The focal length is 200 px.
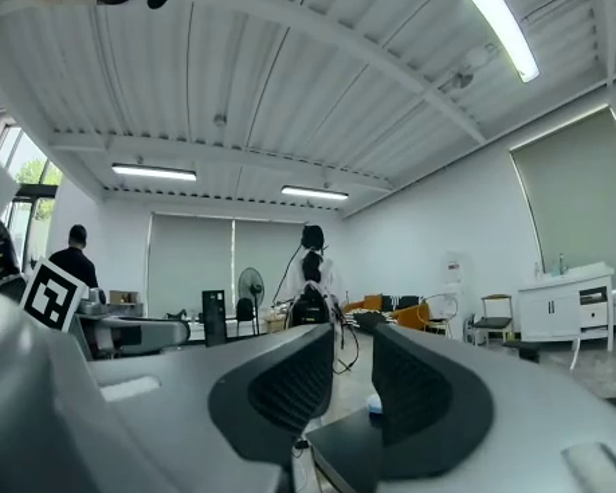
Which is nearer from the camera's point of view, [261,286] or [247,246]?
[261,286]

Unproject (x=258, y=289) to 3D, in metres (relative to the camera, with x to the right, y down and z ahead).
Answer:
(-0.893, 0.768, 3.650)

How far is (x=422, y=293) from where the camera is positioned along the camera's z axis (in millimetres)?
3101

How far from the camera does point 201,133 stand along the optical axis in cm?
213.5

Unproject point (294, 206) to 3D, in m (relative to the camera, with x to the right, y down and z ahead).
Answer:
(-0.328, -0.937, 4.702)

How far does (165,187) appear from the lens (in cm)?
337.6

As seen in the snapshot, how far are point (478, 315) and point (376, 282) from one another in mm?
2195

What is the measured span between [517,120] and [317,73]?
245.6 centimetres

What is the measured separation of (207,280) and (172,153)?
103.10 inches

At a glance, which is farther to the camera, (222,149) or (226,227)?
(226,227)

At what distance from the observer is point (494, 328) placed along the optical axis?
58.49 inches

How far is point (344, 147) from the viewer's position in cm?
249.7

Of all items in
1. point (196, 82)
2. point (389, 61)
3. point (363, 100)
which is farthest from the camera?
point (363, 100)

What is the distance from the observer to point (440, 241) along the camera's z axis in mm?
2779

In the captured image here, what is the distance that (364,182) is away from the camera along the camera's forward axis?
3238 millimetres

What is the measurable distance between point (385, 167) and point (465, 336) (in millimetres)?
2848

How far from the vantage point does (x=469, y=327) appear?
2.067 metres

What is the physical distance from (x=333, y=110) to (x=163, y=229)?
3991 millimetres

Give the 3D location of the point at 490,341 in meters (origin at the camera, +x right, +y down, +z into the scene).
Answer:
(2.233, 1.309, 1.834)

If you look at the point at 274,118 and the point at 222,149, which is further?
the point at 222,149

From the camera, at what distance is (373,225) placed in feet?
13.809

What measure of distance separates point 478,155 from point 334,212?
3482mm

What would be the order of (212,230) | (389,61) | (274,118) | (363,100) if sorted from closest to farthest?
(389,61) → (363,100) → (274,118) → (212,230)
